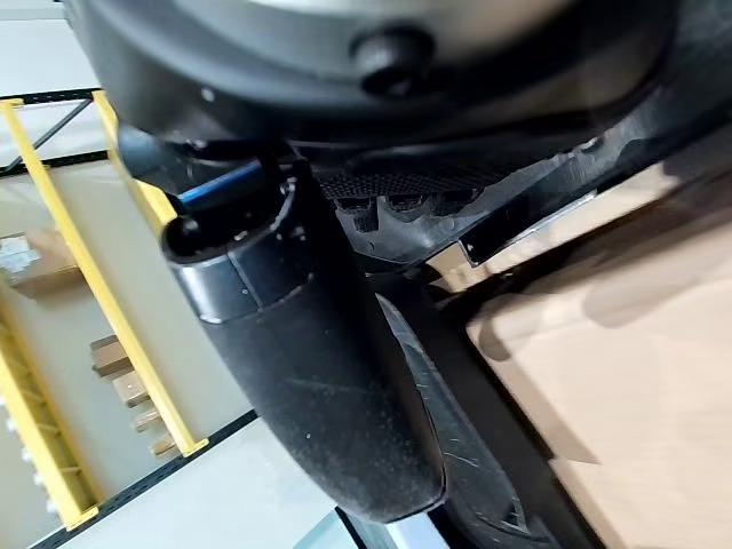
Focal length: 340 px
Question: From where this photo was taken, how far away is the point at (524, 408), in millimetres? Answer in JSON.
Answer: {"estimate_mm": 213}

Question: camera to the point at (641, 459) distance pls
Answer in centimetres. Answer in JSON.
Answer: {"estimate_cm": 17.4}

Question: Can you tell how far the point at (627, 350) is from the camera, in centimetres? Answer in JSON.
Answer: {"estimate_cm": 15.8}

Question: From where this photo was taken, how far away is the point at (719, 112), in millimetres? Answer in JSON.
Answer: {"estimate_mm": 111}

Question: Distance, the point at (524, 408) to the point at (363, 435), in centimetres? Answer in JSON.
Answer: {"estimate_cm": 18.6}

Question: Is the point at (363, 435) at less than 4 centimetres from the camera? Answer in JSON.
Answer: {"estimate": false}

